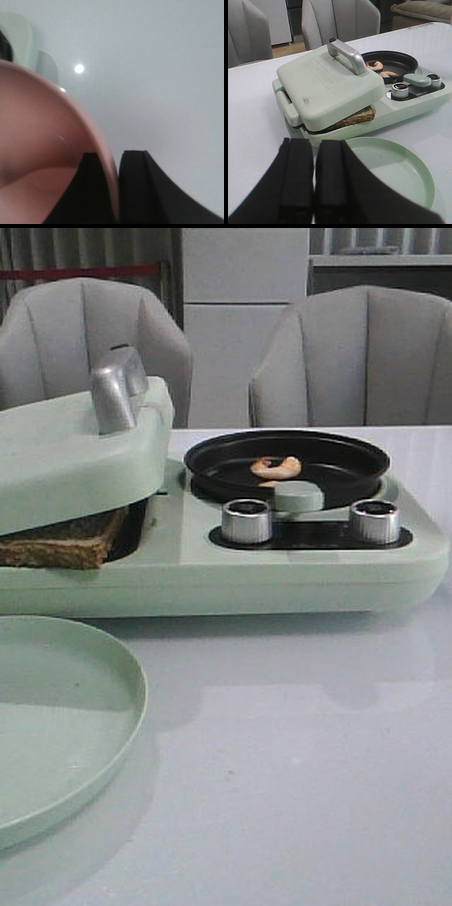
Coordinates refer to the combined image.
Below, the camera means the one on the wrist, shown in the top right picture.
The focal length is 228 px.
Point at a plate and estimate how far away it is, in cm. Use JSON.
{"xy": [396, 173], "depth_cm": 38.2}
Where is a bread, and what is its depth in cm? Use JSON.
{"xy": [354, 119], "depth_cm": 41.2}
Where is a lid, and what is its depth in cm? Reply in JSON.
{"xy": [329, 88], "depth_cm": 43.3}
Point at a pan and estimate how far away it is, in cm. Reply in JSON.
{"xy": [391, 64], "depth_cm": 61.9}
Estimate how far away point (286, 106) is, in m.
0.451
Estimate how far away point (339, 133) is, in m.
0.415
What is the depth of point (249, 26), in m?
1.632
